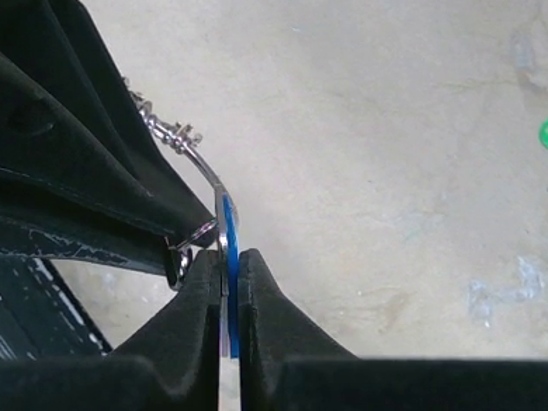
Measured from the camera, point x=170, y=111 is 381mm away.
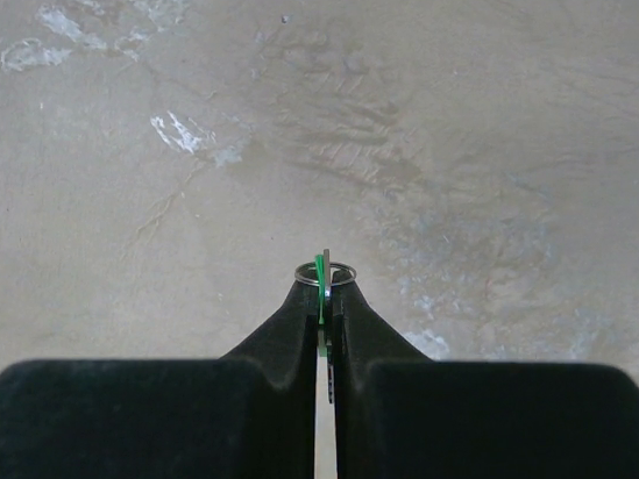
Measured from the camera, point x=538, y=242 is 221mm away.
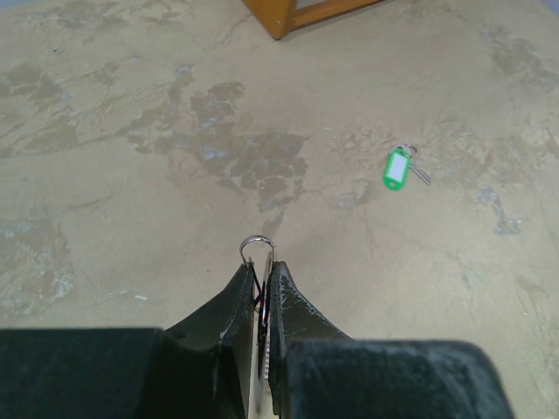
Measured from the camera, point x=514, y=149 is 388mm away.
